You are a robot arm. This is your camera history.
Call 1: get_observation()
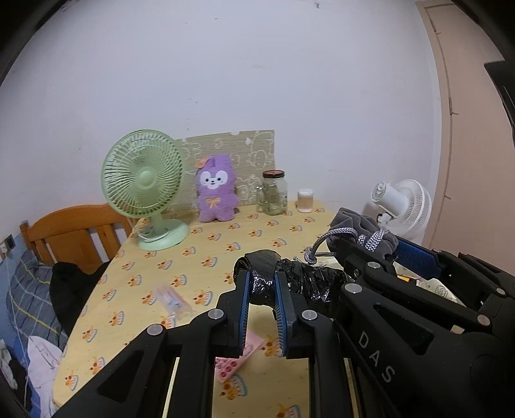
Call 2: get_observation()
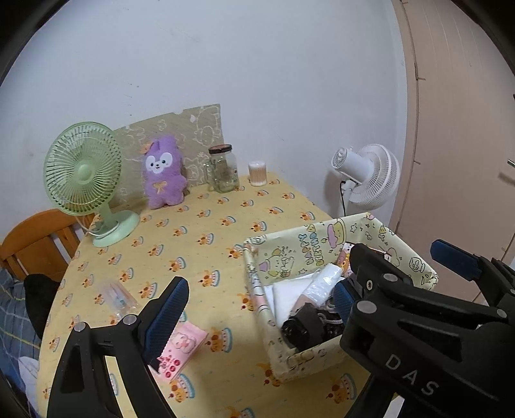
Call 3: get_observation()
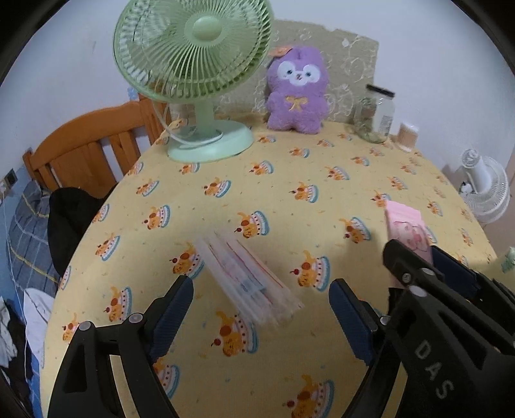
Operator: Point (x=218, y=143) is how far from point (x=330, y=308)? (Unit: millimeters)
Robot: The 3D distance between point (x=330, y=308) and point (x=218, y=143) comes to 300 mm.
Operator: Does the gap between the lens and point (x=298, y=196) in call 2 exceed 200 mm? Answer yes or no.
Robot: Yes.
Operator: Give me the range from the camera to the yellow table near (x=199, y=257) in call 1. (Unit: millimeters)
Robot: The range from the camera to the yellow table near (x=199, y=257) in call 1 is 467 mm.
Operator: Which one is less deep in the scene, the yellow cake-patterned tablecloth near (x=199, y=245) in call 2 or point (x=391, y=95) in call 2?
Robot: Comparing the yellow cake-patterned tablecloth near (x=199, y=245) in call 2 and point (x=391, y=95) in call 2, the smaller distance from the camera belongs to the yellow cake-patterned tablecloth near (x=199, y=245) in call 2.
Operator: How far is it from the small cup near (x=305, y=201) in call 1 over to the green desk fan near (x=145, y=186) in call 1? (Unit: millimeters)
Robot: In the real scene, the small cup near (x=305, y=201) in call 1 and the green desk fan near (x=145, y=186) in call 1 are separated by 492 mm, point to point.
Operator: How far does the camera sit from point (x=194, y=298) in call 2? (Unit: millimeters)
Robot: Point (x=194, y=298) in call 2 sits 284 mm from the camera.
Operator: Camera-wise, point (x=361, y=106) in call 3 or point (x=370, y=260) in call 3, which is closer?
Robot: Between point (x=361, y=106) in call 3 and point (x=370, y=260) in call 3, the lens is nearest to point (x=370, y=260) in call 3.
